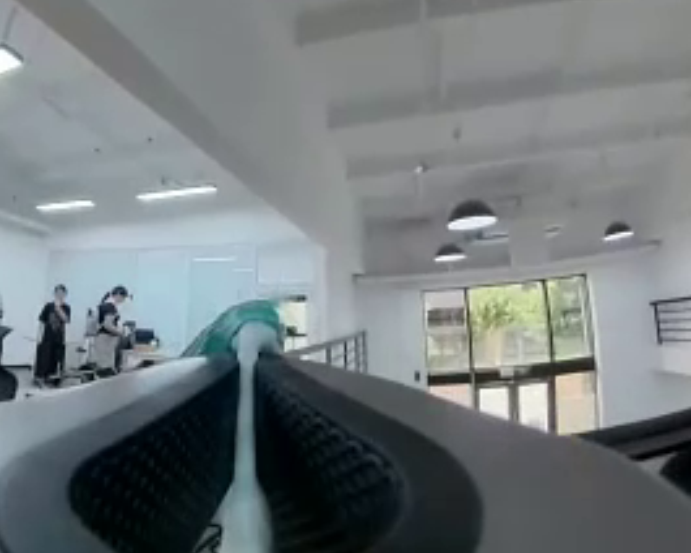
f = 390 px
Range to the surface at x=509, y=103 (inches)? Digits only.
165.2
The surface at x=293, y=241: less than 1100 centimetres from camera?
yep
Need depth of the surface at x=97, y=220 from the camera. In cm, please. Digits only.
577.5
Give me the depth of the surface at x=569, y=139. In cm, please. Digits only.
521.1
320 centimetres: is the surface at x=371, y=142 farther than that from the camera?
yep
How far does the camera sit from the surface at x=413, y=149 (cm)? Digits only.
536.7
